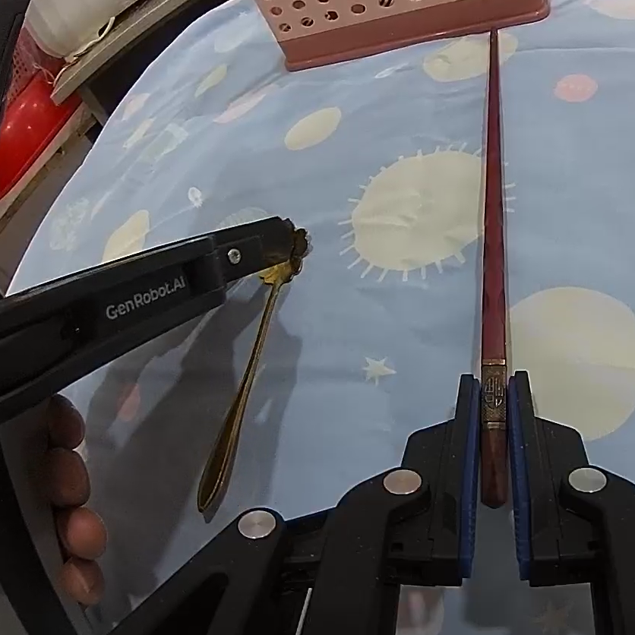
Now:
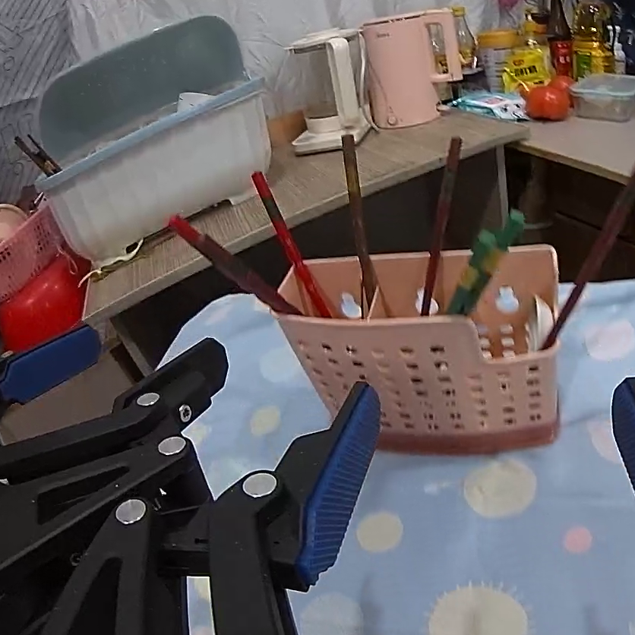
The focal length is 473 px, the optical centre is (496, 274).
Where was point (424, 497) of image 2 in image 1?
[373, 82]
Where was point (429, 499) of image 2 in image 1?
[379, 82]
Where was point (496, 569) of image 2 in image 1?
[458, 129]
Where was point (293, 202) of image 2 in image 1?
out of view
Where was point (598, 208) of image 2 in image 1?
out of view
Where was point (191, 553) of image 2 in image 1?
on the gripper
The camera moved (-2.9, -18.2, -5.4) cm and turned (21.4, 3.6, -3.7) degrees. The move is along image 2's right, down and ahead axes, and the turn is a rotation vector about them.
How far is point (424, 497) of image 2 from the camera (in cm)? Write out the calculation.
In image 1: (373, 82)
Lens distortion: too large to triangulate
Depth ~ 32.0 cm
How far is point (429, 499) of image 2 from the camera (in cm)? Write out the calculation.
In image 1: (379, 82)
Lens distortion: too large to triangulate
Depth ~ 31.7 cm
